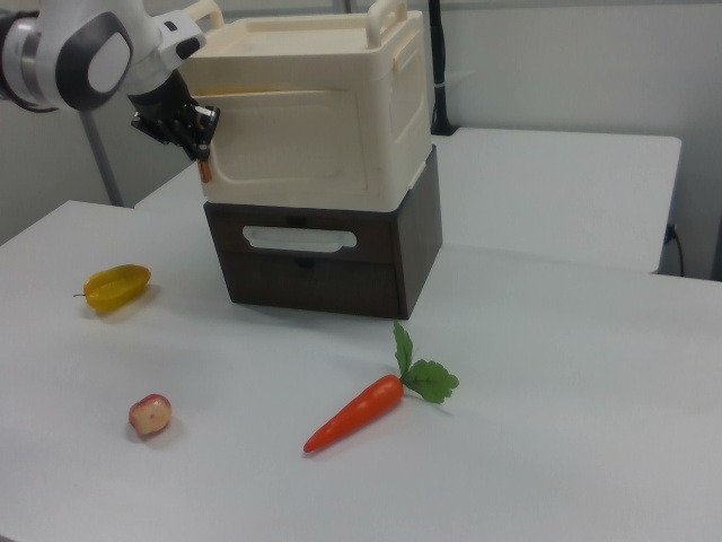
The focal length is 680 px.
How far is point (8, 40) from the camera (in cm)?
73.9
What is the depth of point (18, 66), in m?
0.735
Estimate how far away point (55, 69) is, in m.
0.720
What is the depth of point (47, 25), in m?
0.725
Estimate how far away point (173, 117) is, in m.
0.954
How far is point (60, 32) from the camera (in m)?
0.722
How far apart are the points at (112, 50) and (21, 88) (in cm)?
10.7
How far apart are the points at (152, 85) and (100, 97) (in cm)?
11.0
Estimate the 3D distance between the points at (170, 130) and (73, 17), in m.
0.258
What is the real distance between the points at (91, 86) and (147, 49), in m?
0.112
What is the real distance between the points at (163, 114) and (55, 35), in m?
0.203
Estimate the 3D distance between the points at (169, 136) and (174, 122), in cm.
4.0
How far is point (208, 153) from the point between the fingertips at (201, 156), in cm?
2.5
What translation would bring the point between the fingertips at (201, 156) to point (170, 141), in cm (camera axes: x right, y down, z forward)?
-3.6, -1.5, -3.8
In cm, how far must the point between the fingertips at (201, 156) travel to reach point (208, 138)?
7.1
